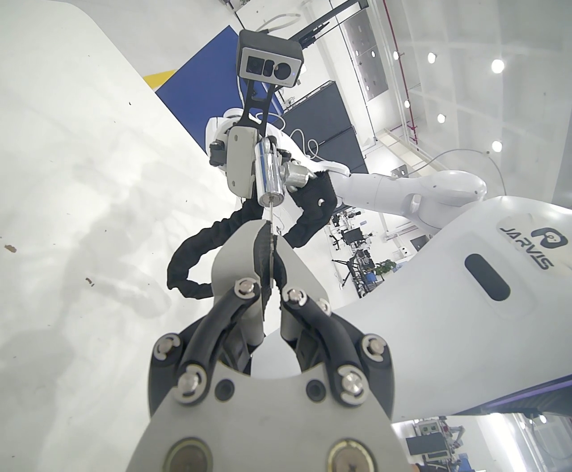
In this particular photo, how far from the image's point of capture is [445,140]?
518.8 cm

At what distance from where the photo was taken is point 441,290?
0.292 m

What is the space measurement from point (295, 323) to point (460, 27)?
6.240 metres

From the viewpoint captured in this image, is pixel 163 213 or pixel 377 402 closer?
pixel 377 402

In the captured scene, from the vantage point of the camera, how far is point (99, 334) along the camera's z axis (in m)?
0.233

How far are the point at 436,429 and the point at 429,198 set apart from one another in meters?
6.605

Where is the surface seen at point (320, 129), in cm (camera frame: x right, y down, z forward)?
(82.0, -194.1, 372.9)

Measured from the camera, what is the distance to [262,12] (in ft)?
15.426

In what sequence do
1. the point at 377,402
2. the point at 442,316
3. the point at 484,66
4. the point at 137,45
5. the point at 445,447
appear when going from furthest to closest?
the point at 445,447 > the point at 484,66 > the point at 137,45 > the point at 442,316 > the point at 377,402

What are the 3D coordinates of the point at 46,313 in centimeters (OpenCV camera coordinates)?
(-22.9, 7.5, 19.8)

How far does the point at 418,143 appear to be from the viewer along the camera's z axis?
6.110 metres

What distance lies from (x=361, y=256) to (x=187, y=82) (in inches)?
223.57

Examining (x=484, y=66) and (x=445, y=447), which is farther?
(x=445, y=447)

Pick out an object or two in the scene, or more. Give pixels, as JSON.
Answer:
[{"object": "black sleeved cable", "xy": [197, 255]}, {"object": "key", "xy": [271, 216]}]

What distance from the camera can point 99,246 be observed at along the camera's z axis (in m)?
0.274

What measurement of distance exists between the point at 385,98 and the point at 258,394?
775.9 centimetres

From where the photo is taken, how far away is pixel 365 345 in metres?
0.074

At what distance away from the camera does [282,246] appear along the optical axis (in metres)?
0.121
